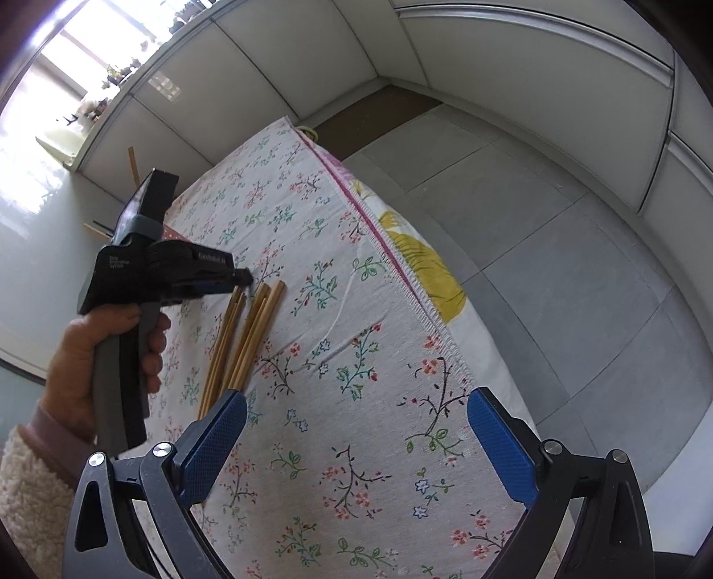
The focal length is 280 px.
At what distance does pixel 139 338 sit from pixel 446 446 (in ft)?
0.70

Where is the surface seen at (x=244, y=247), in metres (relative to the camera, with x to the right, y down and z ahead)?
(-0.141, -0.082, 0.314)

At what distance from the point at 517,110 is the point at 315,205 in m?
0.57

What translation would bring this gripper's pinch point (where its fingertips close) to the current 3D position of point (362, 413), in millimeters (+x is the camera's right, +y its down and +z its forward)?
(2, 29, 43)

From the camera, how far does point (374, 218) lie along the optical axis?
0.736 ft

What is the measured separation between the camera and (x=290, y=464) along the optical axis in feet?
0.60

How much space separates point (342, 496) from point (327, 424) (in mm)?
54

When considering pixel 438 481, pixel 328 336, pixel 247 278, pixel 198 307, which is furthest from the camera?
pixel 198 307

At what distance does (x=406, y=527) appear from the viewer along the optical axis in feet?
0.42

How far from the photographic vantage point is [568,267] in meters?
0.41

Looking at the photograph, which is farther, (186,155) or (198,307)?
(186,155)

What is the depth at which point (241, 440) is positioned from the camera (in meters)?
0.21

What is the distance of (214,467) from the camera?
0.07m

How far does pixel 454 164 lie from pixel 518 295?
394 millimetres

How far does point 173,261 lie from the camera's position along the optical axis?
0.15 metres

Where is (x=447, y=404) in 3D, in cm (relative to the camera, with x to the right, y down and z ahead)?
(5.2, 5.3, 14.8)

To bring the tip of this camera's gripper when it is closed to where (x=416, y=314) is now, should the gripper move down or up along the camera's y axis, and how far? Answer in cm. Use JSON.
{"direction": "up", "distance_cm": 3.6}

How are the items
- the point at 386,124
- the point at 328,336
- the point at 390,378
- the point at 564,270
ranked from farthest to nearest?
the point at 386,124 → the point at 564,270 → the point at 328,336 → the point at 390,378

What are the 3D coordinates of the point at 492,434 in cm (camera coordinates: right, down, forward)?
(4.9, 4.4, 8.5)

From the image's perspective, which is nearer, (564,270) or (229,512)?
(229,512)

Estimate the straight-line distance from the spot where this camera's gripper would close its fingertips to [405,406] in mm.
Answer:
47

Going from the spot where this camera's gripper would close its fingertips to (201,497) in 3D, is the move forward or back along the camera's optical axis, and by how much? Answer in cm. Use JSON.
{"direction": "back", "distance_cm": 6.7}

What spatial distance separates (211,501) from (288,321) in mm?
208

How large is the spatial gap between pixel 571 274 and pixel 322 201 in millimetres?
463

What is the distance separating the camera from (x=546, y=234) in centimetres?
44.8

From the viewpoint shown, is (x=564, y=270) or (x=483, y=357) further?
(x=564, y=270)

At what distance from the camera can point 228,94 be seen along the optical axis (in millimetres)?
695
